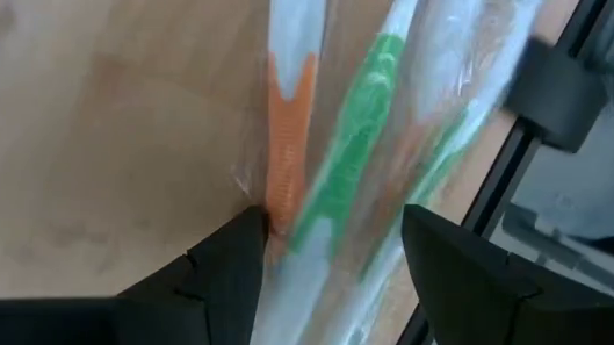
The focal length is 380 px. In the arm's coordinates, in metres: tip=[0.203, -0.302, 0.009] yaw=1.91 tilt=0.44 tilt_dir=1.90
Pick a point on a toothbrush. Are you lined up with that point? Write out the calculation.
Toothbrush: at (289, 153)
Going straight down, the gripper lands at: (313, 201)
Gap right in the picture ≈ -0.008 m
Gap up in the picture ≈ 0.018 m
Picture right, in the arm's axes = (cos(yaw), sin(yaw)) = (cos(1.91), sin(1.91)) = (-0.333, 0.943)
Picture up, in the arm's axes = (-sin(yaw), cos(yaw)) = (-0.943, -0.333)
Move = gap right × picture right + gap up × picture up = -0.008 × (-0.333, 0.943) + 0.018 × (-0.943, -0.333) = (-0.014, -0.014) m
New position = tip + move = (0.203, -0.302) + (-0.014, -0.014) = (0.189, -0.316) m
Distance to move = √((-0.014)² + (-0.014)²) = 0.01980 m
Lined up (within 0.02 m)? 0.01980 < 0.02, so yes
